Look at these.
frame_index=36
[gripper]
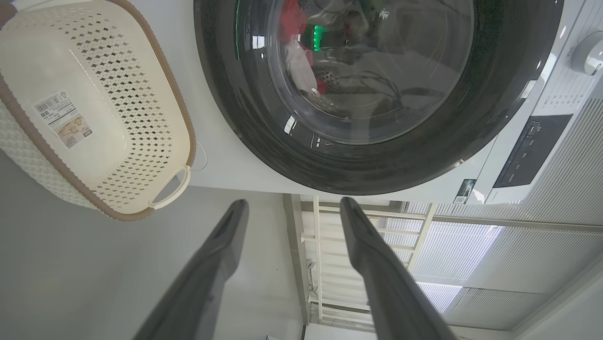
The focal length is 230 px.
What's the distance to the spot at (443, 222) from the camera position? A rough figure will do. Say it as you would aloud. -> one thousand five hundred thirty-two millimetres
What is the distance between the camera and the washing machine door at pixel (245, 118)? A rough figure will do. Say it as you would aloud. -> three hundred eighty-nine millimetres
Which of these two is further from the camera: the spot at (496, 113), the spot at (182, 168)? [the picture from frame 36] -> the spot at (182, 168)
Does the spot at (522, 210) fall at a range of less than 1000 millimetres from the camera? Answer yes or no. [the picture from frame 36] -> no
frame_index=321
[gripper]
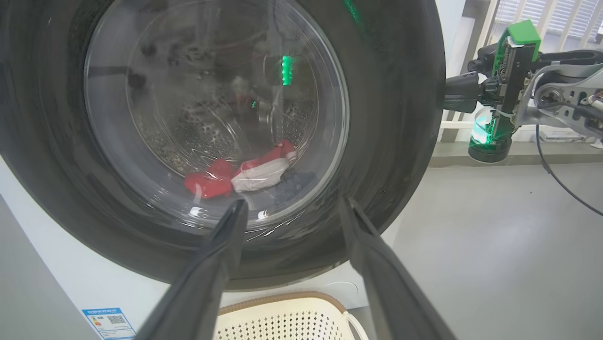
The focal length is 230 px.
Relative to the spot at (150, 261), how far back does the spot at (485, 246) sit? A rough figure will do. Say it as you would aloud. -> four hundred twenty-seven millimetres
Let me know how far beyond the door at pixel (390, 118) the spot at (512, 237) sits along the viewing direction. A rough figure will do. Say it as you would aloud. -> five hundred millimetres
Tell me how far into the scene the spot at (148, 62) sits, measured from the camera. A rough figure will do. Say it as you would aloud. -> two hundred seventy-three millimetres
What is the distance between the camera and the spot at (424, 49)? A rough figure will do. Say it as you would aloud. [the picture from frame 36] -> three hundred fifty millimetres
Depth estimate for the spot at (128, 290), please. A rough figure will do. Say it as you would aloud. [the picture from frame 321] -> three hundred seventy-two millimetres
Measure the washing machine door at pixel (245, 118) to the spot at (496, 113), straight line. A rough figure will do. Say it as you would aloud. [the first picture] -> three hundred eighty-four millimetres
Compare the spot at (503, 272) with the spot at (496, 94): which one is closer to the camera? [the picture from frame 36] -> the spot at (496, 94)
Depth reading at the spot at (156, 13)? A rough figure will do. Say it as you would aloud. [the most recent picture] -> two hundred thirty-nine millimetres
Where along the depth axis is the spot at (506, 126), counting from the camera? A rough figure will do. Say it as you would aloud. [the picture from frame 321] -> two hundred thirty-six millimetres
